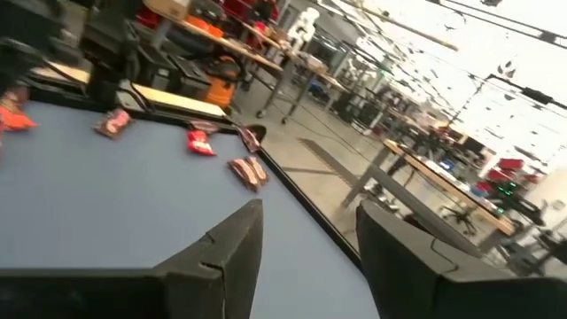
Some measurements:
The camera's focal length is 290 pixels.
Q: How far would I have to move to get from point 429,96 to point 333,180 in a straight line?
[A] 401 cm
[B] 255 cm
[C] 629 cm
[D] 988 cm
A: [B]
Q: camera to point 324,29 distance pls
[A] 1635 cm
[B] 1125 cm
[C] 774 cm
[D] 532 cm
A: [D]
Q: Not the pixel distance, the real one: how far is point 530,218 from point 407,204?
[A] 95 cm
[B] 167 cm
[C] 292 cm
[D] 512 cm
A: [A]
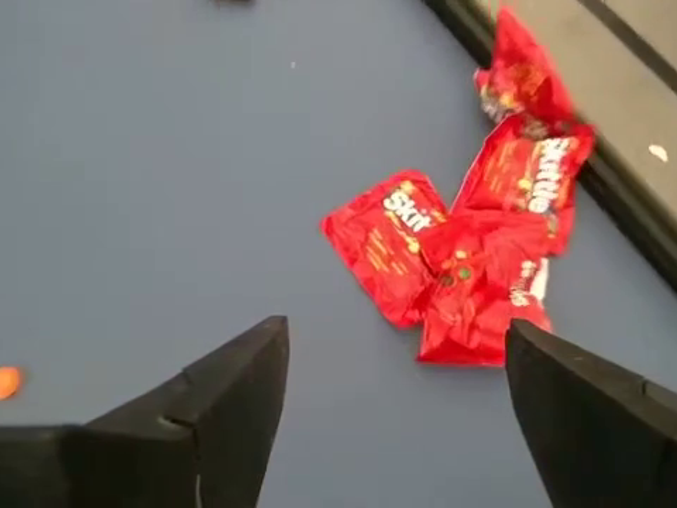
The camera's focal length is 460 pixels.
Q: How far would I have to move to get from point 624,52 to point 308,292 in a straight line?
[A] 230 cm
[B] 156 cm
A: [B]
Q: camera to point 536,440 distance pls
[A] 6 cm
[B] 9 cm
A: [B]
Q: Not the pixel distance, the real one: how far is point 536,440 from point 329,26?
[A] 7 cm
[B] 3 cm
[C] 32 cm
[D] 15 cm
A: [C]
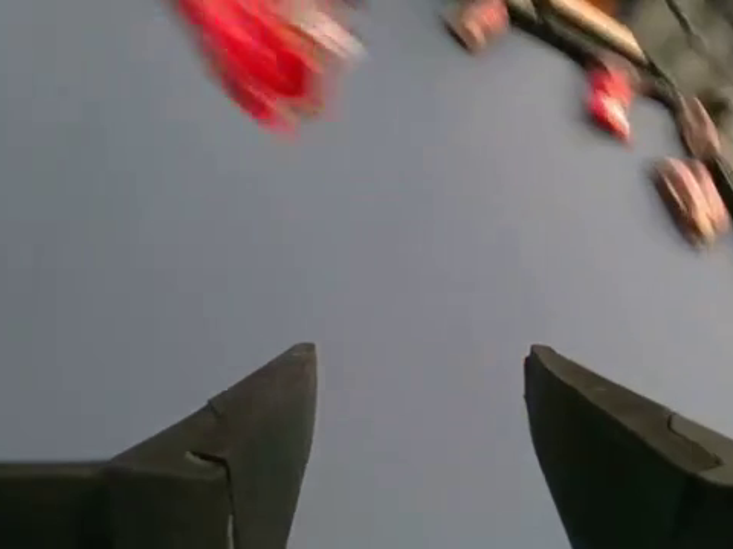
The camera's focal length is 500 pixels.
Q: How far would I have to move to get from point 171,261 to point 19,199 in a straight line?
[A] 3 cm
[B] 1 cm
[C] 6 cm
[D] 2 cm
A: [C]
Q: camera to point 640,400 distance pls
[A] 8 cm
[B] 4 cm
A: [A]
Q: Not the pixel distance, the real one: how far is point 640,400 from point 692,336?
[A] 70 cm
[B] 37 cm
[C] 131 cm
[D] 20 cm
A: [B]
